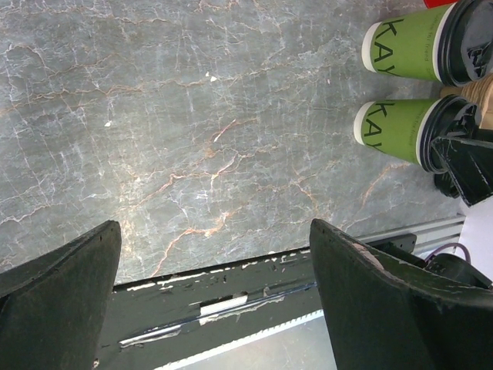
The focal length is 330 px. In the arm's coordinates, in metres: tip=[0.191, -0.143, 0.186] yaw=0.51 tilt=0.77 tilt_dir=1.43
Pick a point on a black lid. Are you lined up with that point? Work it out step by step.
Black lid: pixel (470, 36)
Where the gripper would land, going straight down: (112, 157)
Offset right in the picture ≈ 0.328 m
Offset up in the picture ≈ 0.107 m
Picture right, in the arm's axes = (cos(yaw), sin(yaw)) = (cos(0.51), sin(0.51)) = (0.873, 0.488)
Picture up, in the arm's axes = (-sin(yaw), cos(yaw)) = (-0.488, 0.873)
Move = offset right × picture right + offset up × picture up = 0.328 × (0.873, 0.488) + 0.107 × (-0.488, 0.873) = (0.234, 0.253) m
Goal = tip + move = (0.191, -0.143) + (0.234, 0.253) = (0.425, 0.110) m
Length of the move = √(0.234² + 0.253²) = 0.345 m
Lined up (within 0.02 m)? 0.345 ≥ 0.02, so no
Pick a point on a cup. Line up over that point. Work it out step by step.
Cup: pixel (434, 44)
Where the gripper would land, going straight down: (112, 157)
Offset right in the picture ≈ 0.309 m
Offset up in the picture ≈ 0.101 m
Picture right, in the arm's axes = (cos(yaw), sin(yaw)) = (cos(0.51), sin(0.51)) = (0.873, 0.488)
Picture up, in the arm's axes = (-sin(yaw), cos(yaw)) = (-0.488, 0.873)
Move = offset right × picture right + offset up × picture up = 0.309 × (0.873, 0.488) + 0.101 × (-0.488, 0.873) = (0.220, 0.239) m
Goal = tip + move = (0.191, -0.143) + (0.220, 0.239) = (0.411, 0.096) m
Length of the move = √(0.220² + 0.239²) = 0.325 m
Lined up before moving (within 0.02 m)? 0.325 ≥ 0.02, so no
